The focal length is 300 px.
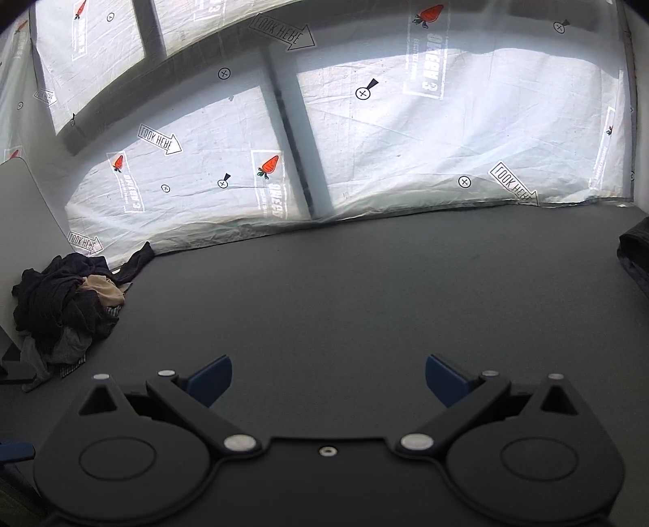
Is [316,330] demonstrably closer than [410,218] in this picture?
Yes

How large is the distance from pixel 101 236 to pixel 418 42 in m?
1.053

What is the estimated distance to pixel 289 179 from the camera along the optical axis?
663 mm

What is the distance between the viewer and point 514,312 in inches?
14.49

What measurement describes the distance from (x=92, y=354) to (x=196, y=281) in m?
0.320

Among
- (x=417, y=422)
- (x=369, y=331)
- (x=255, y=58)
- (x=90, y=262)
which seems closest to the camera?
(x=417, y=422)

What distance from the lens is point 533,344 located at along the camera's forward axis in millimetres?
319

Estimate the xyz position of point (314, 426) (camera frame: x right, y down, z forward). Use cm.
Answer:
(-1.8, 16.5, 31.9)

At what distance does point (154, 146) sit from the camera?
63.5cm

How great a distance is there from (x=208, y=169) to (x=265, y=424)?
611 mm

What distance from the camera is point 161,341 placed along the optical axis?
19.91 inches

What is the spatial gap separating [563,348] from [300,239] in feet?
1.840

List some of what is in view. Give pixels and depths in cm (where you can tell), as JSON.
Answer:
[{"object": "white panel", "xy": [24, 210]}, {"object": "table", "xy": [364, 303], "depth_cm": 46.3}]

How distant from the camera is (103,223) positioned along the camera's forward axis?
2.562 feet

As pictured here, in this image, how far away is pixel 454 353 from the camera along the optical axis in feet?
1.143

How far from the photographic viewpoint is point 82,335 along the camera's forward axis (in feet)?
1.698

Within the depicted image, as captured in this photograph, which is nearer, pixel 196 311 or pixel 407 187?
pixel 196 311

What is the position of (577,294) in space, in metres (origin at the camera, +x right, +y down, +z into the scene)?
(0.380, 0.019, 0.353)
